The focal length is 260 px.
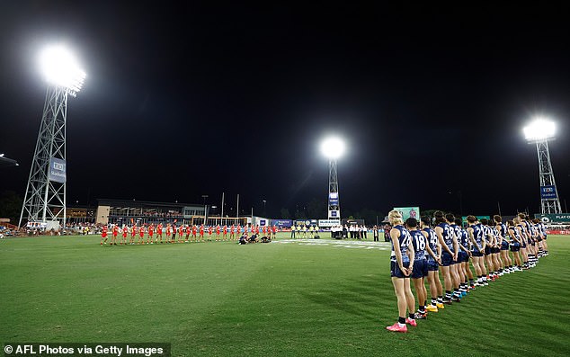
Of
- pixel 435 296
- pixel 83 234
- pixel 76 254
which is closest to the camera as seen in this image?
pixel 435 296

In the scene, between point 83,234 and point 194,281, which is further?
point 83,234

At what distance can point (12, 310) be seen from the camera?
5668 millimetres

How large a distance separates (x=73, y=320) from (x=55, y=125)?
49.9 metres

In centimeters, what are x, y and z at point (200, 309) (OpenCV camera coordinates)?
(-190, 296, 590)

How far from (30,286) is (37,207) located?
4544cm

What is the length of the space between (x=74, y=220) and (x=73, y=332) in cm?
9710

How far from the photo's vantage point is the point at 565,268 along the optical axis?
12.4 metres

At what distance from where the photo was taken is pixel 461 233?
312 inches

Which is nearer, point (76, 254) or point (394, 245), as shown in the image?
point (394, 245)

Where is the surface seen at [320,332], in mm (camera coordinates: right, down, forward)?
(644, 2787, 4742)

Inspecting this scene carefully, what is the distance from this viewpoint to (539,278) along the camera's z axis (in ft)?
33.3

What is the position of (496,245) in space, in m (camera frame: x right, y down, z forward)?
(8.38, 2.67, 10.36)

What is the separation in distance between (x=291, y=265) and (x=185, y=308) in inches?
286

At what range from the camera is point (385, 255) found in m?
17.0

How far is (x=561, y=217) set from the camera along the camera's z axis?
50.5m

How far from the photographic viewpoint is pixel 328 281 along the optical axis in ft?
29.8

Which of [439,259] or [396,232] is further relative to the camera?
[439,259]

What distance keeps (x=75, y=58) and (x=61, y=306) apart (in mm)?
48278

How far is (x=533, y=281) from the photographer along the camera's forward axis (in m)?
9.51

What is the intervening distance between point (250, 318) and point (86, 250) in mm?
19009

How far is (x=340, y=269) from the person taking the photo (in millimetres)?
11695

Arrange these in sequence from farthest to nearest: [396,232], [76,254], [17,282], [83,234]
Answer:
[83,234] → [76,254] → [17,282] → [396,232]
